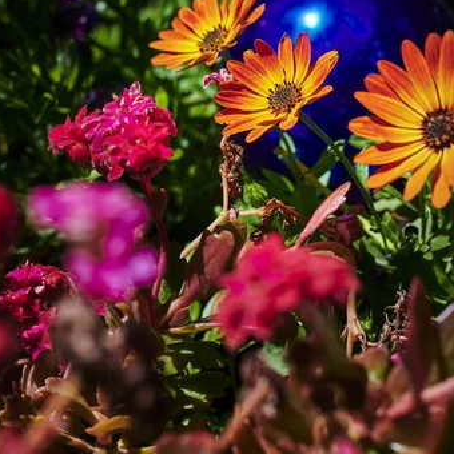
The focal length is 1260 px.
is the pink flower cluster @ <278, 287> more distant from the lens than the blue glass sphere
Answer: no
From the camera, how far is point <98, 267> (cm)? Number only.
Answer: 34.0
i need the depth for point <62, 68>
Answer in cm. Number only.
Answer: 59.0
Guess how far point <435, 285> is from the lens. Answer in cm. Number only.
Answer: 46.4
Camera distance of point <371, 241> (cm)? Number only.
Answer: 48.9
